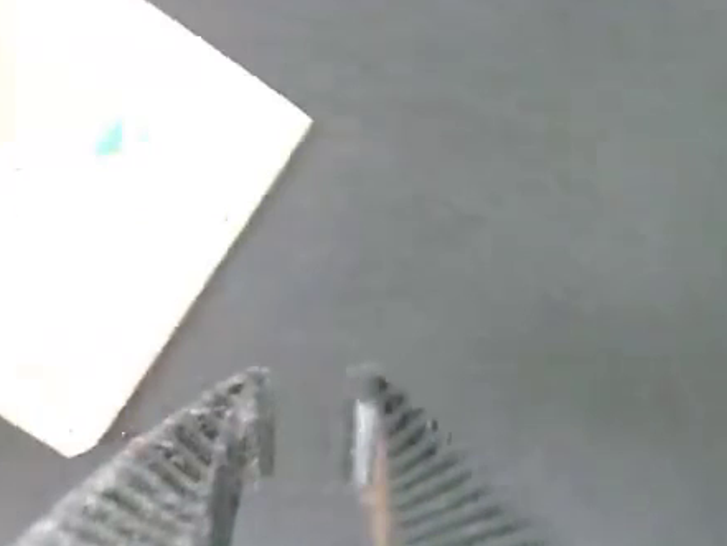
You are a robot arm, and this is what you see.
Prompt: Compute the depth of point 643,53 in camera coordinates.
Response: 0.229 meters.

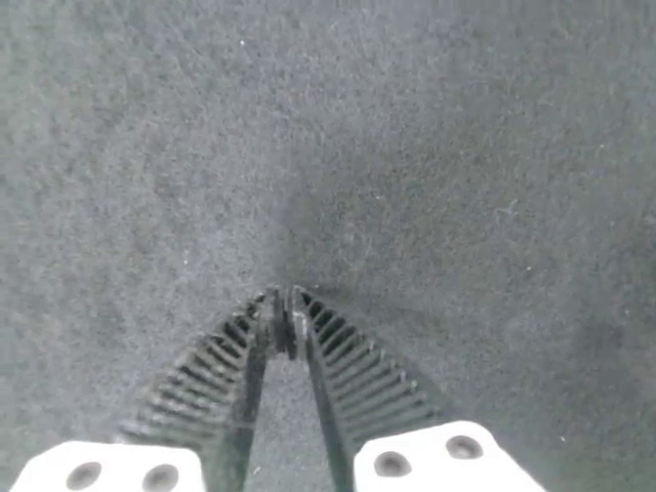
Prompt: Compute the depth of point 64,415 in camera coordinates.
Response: 0.137 meters.

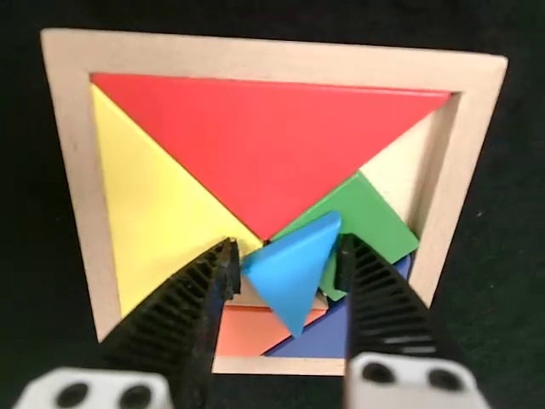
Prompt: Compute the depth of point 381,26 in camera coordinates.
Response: 0.102 meters.

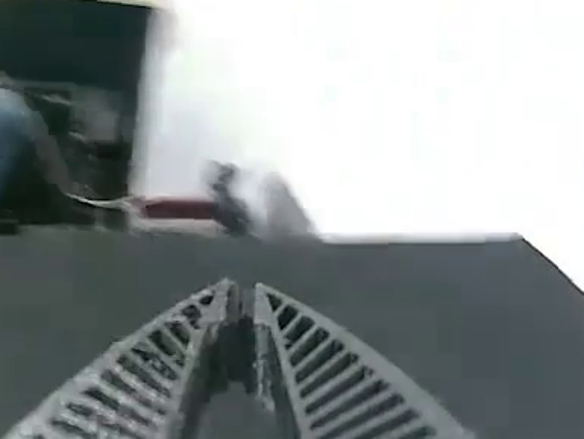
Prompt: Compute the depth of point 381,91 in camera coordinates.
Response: 0.976 meters.

